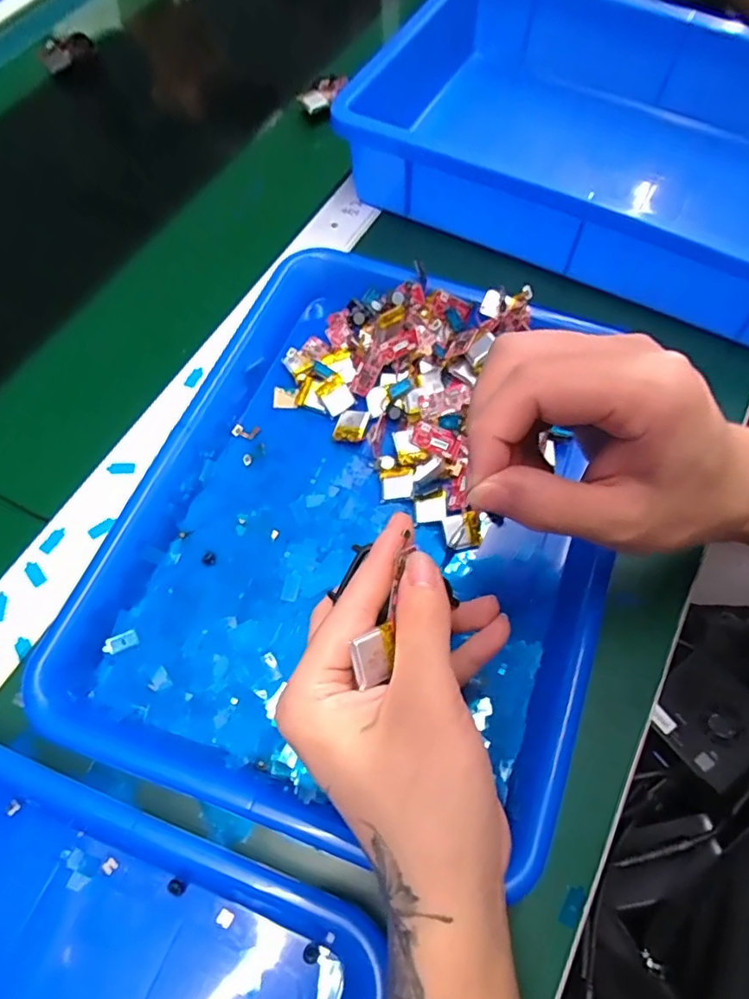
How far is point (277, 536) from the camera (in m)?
0.287
